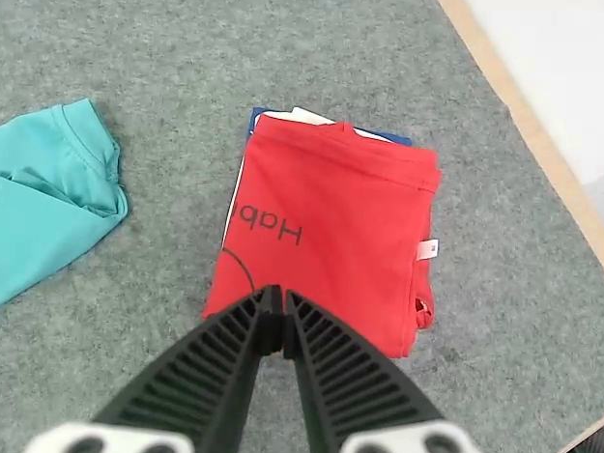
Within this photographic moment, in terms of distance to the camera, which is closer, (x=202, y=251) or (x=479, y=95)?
(x=202, y=251)

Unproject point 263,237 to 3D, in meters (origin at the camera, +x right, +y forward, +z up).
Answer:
(-0.028, 0.318, -0.008)

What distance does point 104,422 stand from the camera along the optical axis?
0.078m

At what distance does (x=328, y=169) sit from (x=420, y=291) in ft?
0.375

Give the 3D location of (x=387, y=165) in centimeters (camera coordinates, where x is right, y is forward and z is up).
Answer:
(6.5, 33.4, 4.7)

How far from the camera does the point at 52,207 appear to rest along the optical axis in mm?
310

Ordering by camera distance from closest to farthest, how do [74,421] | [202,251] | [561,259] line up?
[74,421] < [202,251] < [561,259]

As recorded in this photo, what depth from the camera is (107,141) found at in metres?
0.336

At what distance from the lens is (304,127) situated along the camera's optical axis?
1.108ft

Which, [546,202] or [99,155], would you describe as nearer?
[99,155]

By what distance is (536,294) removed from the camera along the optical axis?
0.395 meters

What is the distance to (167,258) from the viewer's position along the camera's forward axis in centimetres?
33.5

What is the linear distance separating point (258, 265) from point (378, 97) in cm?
22.6

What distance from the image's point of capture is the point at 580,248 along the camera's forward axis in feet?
1.392

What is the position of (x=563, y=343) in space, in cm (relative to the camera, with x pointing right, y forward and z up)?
(23.3, 38.3, -10.4)

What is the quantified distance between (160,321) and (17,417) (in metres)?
0.103

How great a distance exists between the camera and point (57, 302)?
31.0 centimetres

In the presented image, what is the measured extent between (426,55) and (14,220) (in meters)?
0.411

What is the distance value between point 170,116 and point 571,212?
0.401 m

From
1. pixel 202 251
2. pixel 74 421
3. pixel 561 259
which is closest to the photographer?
pixel 74 421

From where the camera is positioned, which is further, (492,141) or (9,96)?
(492,141)

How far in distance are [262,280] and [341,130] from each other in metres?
0.130

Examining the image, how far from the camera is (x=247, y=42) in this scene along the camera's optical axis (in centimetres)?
42.3
